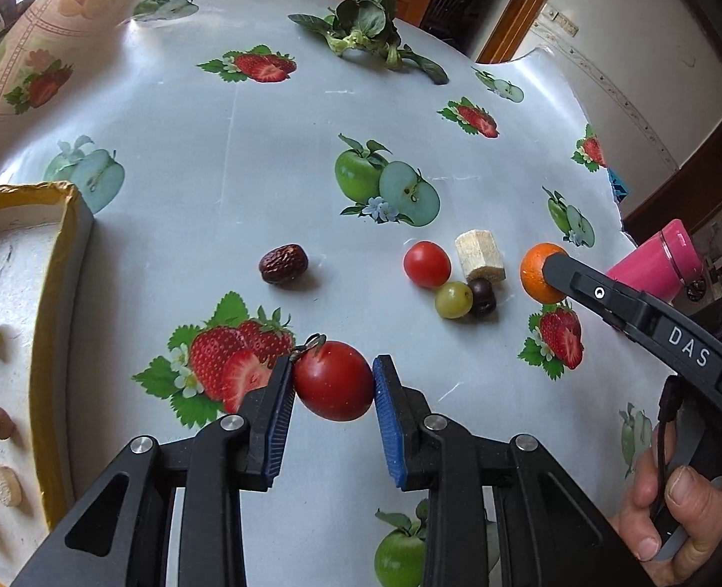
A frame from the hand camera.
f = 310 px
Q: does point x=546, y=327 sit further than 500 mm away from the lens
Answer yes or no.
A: no
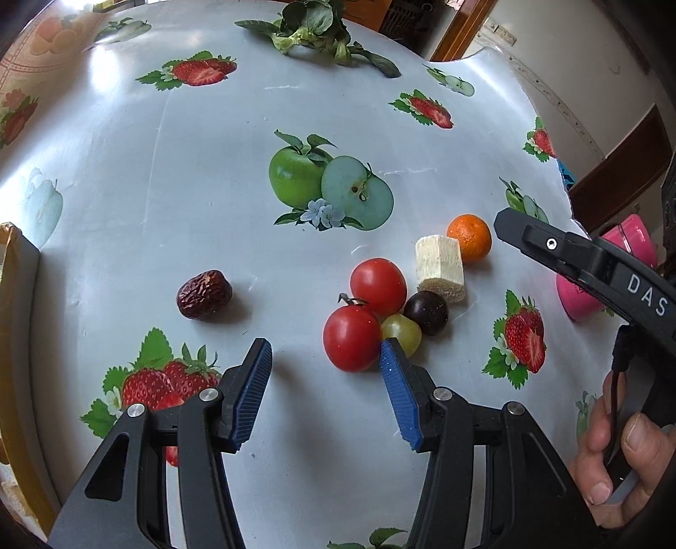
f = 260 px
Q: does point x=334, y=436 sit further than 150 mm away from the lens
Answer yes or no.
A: no
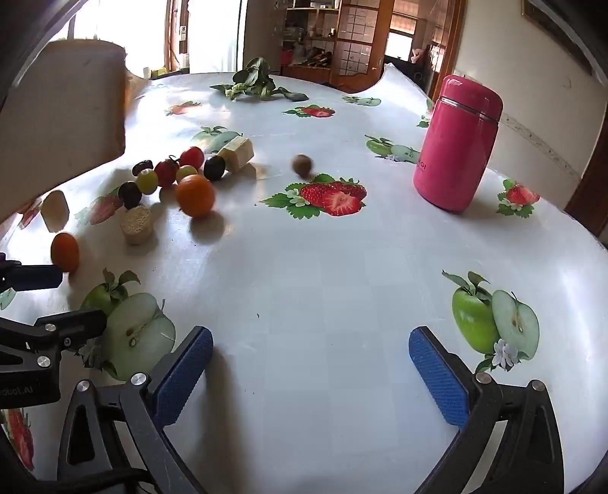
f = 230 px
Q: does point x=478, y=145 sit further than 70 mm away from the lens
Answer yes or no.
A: yes
